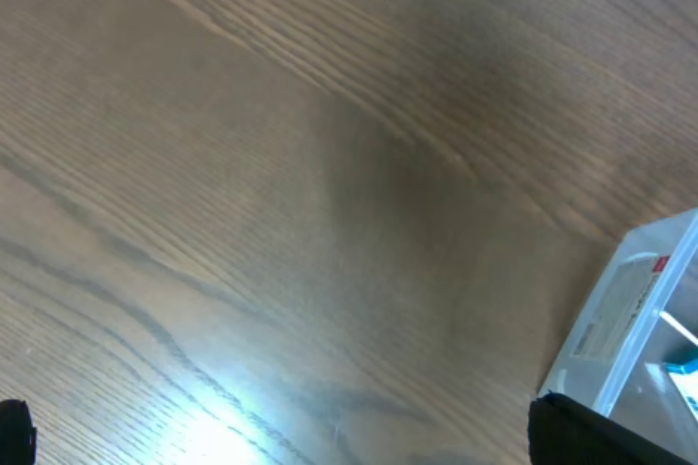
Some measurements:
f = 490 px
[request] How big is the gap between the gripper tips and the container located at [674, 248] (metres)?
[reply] 0.310 meters.
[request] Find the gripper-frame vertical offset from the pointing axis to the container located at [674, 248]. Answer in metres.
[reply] 0.058 meters down.
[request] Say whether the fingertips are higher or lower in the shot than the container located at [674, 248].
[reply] Lower.
